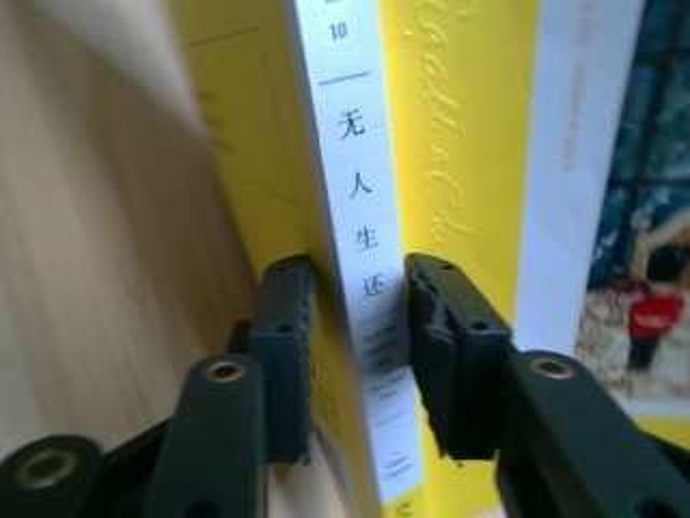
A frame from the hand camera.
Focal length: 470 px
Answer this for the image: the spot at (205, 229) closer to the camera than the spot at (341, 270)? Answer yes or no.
no

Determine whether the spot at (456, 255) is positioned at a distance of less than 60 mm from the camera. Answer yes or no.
no

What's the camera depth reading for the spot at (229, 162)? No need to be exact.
133 mm

